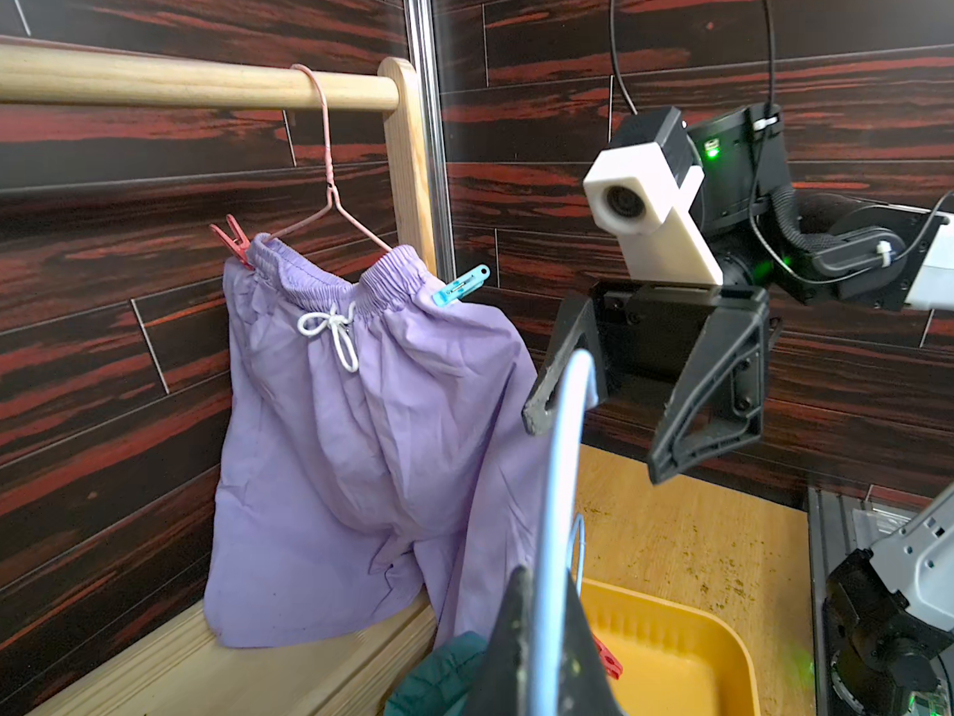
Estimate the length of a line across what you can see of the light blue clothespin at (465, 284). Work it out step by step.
True size: about 5.9 cm
Opposite edges: (435, 304), (489, 269)
Size in pixels = sqrt((489 - 435)^2 + (304 - 269)^2) = 64 px
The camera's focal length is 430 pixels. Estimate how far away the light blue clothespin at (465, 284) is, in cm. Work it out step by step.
Distance = focal length * true size / size in pixels = 430 * 5.9 / 64 = 39.6 cm
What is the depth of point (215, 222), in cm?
51.8
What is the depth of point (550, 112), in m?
0.694
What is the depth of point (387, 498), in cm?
45.7
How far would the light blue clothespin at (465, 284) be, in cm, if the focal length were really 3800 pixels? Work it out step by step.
Distance = focal length * true size / size in pixels = 3800 * 5.9 / 64 = 350.3 cm
